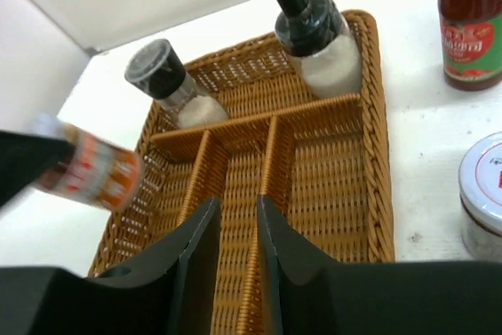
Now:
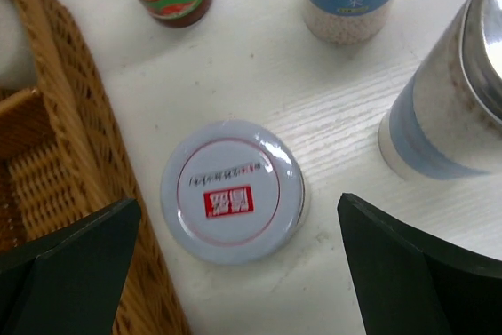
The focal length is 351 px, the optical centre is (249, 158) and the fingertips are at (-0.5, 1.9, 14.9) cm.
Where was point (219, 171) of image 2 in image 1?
out of view
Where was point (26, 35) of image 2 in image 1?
[361, 64]
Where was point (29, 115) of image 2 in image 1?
[338, 114]
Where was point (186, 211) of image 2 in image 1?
[481, 178]
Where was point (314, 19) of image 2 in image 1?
out of view
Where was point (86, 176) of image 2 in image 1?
[381, 153]
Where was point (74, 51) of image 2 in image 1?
[380, 85]
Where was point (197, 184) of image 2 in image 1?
[497, 164]
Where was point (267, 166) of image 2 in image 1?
out of view
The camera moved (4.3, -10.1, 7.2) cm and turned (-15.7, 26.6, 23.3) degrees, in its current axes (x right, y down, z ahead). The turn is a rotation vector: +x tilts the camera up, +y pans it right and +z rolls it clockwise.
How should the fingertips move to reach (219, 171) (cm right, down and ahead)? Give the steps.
In image 1: out of view, so can't triangulate
Depth by eye ~ 14.7 cm
Right of the camera = (x - centre x) * depth / focal length = (219 - 249) * 14.7 / 351 = -1.3 cm
Down from the camera = (y - centre y) * depth / focal length = (171 - 158) * 14.7 / 351 = 0.5 cm
Offset = (right, down, depth) - fingertips = (-1.3, 0.5, 14.7) - (-0.5, 1.9, 14.9) = (-0.8, -1.4, -0.2) cm
Between the fingers? maybe
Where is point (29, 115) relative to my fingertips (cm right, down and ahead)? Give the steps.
In image 1: (338, 114)
Lens distortion: small
Without the rotation = (338, 114) rotated by (15.7, -26.6, -23.3) degrees = (127, 10)
Parallax in y = 10 - 115 = -105 px
Pixels from centre = 10 - 158 = -148 px
Depth = (focal length * move down - pixels from centre * move ahead) / parallax = (351 * (-10.1) - (-148) * 7.2) / (-105) = (-3545.1 - (-1065.6)) / (-105) = -2479.5 / (-105) = 23.6 cm
Right of the camera ~ -15.0 cm
Down from the camera ~ -3.0 cm
Offset = (right, down, depth) - fingertips = (-15.0, -3.0, 23.6) - (-0.5, 1.9, 14.9) = (-14.5, -4.9, 8.7) cm
Between the fingers? no
